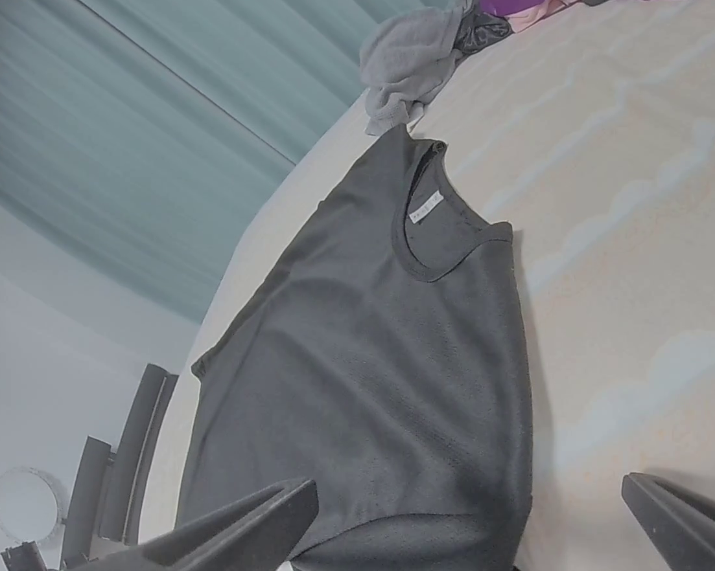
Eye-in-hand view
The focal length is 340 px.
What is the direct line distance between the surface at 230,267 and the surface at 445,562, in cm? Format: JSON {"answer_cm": 139.1}
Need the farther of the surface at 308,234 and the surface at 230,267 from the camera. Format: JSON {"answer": "surface at 230,267"}
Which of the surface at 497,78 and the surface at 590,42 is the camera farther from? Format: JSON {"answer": "surface at 497,78"}
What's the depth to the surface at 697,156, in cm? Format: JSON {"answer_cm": 9.5}
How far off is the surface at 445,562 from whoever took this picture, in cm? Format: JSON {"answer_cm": 10.0}
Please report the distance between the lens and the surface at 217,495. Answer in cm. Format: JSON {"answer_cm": 32.8}
